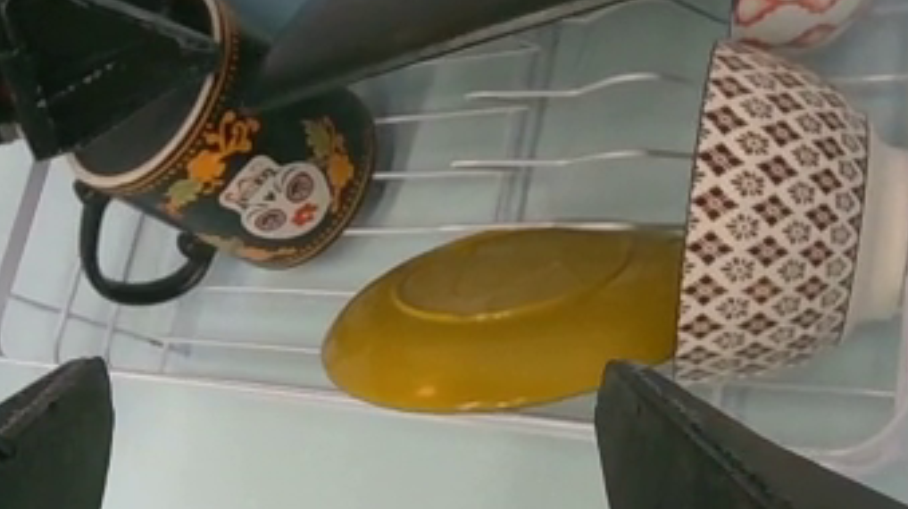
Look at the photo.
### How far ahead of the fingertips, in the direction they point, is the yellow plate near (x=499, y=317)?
Around 11.9 cm forward.

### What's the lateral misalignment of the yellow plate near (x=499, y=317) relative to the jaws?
About 4.6 cm to the right.

